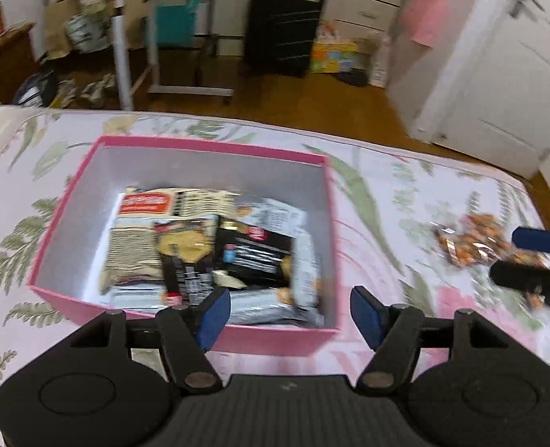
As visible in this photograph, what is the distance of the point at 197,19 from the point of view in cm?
124.2

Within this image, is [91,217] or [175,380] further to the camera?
[91,217]

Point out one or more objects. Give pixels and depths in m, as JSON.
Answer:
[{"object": "pink box", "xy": [211, 144], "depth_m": 0.334}, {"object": "black suitcase", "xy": [281, 24], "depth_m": 1.228}, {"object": "black cracker packet", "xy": [184, 267], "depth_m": 0.276}, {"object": "white bar packet", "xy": [303, 271], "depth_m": 0.331}, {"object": "white door", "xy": [505, 77], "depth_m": 0.956}, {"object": "orange snack bag", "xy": [471, 245], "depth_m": 0.411}]

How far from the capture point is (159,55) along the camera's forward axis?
48.71 inches

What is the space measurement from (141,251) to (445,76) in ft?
4.385

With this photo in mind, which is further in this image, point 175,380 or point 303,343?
point 303,343

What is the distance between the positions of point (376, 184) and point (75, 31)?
5.082 ft

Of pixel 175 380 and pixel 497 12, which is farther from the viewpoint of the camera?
pixel 497 12

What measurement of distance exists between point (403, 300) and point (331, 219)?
0.550ft

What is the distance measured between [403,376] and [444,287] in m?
0.390

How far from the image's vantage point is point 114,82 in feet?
3.931

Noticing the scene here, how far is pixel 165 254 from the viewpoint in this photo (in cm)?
27.7

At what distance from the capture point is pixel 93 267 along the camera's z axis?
1.070ft

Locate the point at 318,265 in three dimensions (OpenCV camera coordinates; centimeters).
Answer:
(4.6, 4.4, 31.6)

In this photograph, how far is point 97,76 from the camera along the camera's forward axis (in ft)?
4.014

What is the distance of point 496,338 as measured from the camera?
6.8 cm

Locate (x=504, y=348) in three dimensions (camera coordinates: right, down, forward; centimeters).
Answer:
(6.5, 3.6, 6.2)

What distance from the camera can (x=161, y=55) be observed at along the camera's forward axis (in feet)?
4.068
